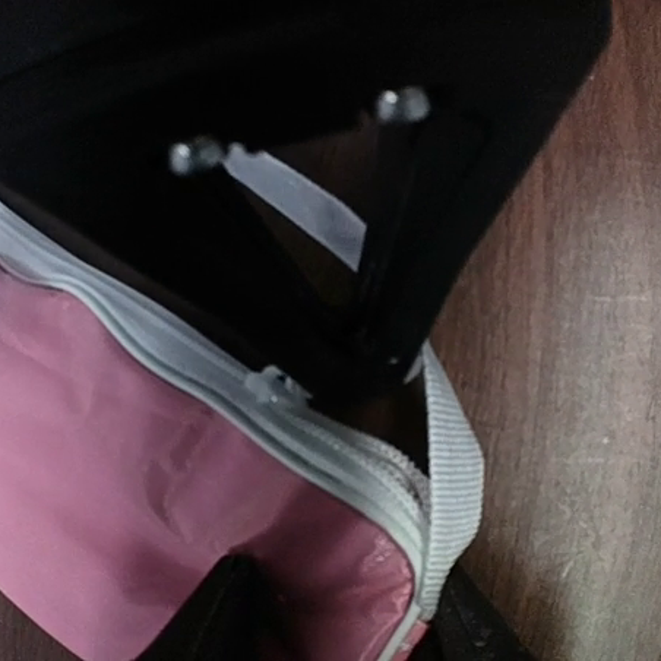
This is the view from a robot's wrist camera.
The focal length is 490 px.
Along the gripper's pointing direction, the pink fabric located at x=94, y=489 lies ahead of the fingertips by 2.1 centimeters.
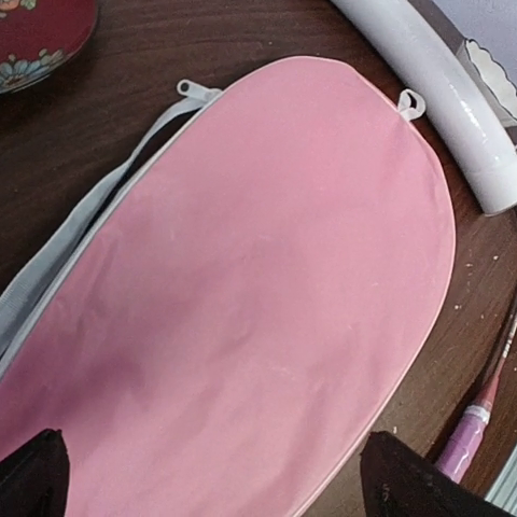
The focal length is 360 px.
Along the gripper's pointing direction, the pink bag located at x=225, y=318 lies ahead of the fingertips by 10.3 centimeters.
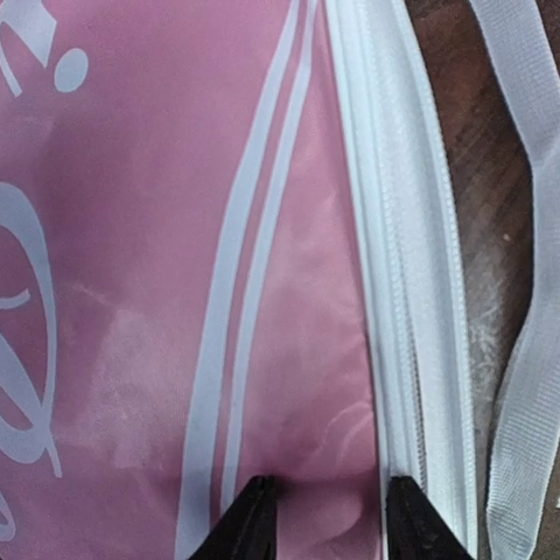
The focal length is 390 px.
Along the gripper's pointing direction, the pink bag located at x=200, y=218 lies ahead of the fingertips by 1.8 centimeters.
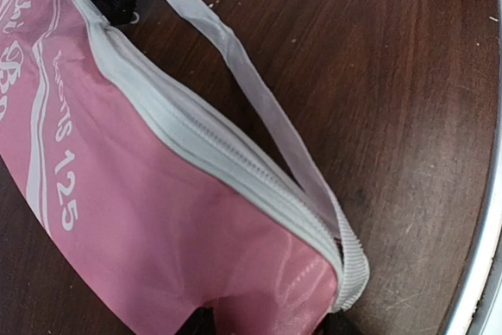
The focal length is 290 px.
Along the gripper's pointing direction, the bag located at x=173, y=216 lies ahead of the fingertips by 4.6 centimeters.
